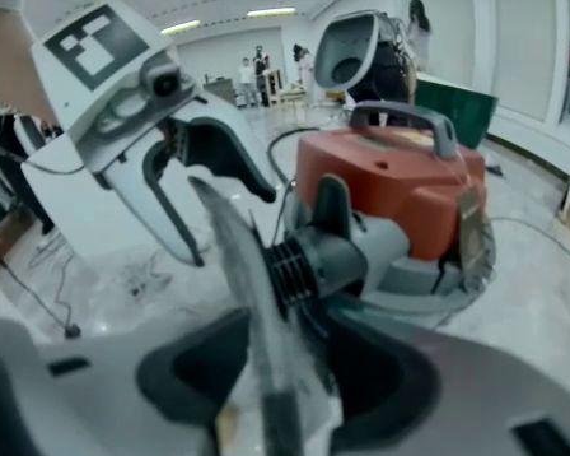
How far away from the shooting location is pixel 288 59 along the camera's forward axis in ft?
16.372

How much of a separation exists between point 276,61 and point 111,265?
23.700 ft

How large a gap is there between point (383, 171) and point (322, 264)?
8.1cm

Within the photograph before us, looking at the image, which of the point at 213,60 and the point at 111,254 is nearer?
the point at 111,254

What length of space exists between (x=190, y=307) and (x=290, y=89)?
234.9 cm

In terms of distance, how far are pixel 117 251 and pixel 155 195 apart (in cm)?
98.1

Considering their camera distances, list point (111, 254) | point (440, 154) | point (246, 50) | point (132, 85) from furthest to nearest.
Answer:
point (246, 50)
point (111, 254)
point (440, 154)
point (132, 85)

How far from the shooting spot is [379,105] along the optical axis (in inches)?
7.40

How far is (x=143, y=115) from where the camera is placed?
0.102 meters

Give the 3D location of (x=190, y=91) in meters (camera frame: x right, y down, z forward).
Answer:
(-0.074, -0.106, 0.119)

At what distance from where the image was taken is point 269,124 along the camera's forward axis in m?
2.507

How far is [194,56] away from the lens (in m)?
4.607

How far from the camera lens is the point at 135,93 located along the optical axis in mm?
92

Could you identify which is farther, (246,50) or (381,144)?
(246,50)

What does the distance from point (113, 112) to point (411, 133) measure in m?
0.321

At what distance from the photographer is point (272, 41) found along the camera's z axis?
4.673m

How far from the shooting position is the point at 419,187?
12.5 centimetres

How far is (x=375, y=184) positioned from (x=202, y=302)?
0.592 m

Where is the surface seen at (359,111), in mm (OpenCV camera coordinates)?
(98, -151, 216)

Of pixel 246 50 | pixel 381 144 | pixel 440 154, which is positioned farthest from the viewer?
pixel 246 50

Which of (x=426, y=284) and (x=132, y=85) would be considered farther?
(x=426, y=284)

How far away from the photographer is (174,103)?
11.7cm

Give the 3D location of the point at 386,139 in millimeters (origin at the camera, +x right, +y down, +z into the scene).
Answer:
(114, -98, 189)
